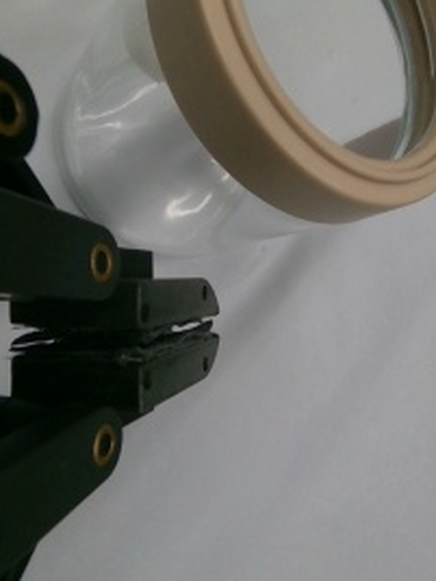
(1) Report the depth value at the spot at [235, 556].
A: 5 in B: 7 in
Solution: B
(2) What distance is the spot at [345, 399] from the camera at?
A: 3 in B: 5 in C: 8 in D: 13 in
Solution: C
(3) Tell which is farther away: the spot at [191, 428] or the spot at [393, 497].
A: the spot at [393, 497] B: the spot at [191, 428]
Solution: A
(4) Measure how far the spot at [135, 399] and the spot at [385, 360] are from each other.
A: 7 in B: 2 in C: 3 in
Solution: A
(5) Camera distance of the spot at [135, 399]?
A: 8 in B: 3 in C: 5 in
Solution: B
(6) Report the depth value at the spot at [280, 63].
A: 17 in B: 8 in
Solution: B
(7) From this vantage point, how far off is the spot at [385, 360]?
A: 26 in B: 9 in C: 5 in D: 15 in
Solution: B
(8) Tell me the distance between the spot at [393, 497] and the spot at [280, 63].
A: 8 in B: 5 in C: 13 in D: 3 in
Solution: A
